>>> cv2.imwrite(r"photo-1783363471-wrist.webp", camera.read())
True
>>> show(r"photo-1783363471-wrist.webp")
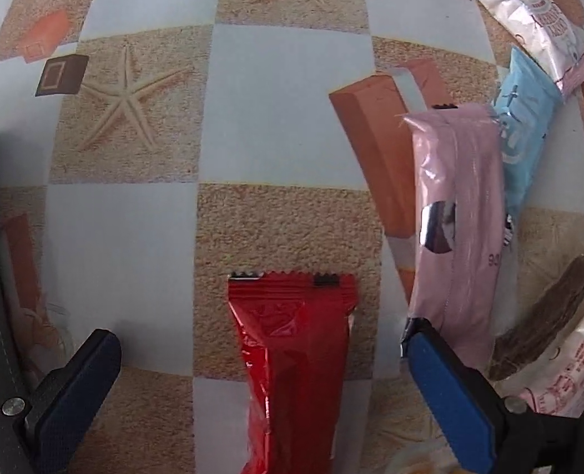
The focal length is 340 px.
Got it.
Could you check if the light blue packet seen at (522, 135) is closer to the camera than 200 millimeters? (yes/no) Yes.
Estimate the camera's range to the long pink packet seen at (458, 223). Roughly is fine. Approx. 94 millimeters.
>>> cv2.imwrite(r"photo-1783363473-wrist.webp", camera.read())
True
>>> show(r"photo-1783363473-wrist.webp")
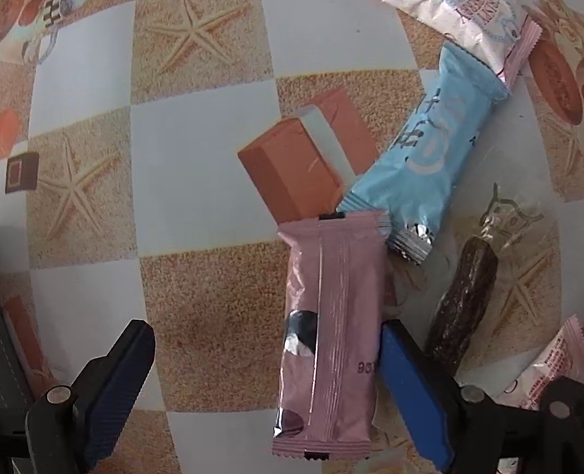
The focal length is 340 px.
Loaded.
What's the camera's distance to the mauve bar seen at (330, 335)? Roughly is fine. Approx. 107 millimeters.
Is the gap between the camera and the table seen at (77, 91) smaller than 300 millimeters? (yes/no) Yes.
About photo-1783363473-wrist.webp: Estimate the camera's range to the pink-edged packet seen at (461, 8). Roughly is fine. Approx. 113 millimeters.
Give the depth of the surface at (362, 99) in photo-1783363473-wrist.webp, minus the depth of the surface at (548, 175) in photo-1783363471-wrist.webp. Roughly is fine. 28 millimeters.
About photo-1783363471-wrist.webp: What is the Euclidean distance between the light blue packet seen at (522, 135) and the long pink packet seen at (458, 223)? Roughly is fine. Approx. 50 millimeters.
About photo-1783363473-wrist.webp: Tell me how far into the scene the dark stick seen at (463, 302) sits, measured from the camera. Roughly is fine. Approx. 121 millimeters.
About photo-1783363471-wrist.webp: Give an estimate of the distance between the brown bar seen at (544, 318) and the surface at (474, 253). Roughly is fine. Approx. 48 millimeters.
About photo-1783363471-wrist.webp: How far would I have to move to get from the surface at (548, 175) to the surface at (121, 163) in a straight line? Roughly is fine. Approx. 150 millimeters.
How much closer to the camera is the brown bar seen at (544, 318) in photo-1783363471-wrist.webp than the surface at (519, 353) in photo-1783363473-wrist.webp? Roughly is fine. 26 millimeters.
